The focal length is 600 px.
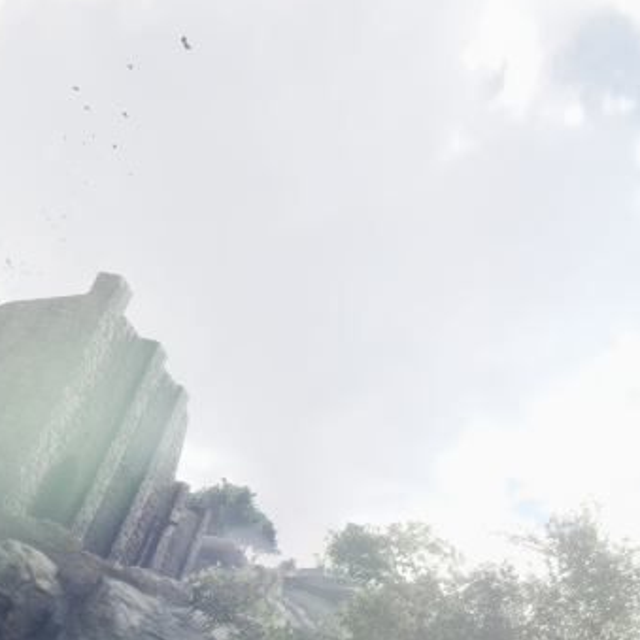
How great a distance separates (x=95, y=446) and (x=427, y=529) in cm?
2379

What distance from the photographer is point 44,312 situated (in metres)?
28.2

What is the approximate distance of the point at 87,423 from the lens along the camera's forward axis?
27.3m

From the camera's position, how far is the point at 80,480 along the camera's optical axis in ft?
88.7

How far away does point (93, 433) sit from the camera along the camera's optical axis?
2780 cm

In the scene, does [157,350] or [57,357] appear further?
[157,350]

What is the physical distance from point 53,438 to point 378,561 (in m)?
19.9

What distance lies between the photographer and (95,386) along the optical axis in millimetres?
27666

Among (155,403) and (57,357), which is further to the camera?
(155,403)

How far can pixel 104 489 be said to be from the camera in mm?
28412

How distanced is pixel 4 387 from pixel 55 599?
12.0m

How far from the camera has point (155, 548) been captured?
34360 millimetres

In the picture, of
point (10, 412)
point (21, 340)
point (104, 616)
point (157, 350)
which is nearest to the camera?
point (104, 616)

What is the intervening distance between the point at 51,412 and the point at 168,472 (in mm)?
12857

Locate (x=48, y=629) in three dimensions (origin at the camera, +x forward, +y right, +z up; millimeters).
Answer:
(16009, -8076, -9151)

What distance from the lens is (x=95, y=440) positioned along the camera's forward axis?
27980 mm

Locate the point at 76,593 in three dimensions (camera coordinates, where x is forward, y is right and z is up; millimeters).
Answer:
(17870, -7953, -8903)

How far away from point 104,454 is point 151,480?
5313 millimetres

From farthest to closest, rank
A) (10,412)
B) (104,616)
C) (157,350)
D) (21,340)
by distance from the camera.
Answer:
(157,350), (21,340), (10,412), (104,616)

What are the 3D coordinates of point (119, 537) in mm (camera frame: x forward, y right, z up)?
(30161, -10778, -11676)

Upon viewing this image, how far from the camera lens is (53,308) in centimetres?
2822

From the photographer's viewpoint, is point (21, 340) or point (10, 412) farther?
point (21, 340)

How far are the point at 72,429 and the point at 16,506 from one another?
15.1 ft
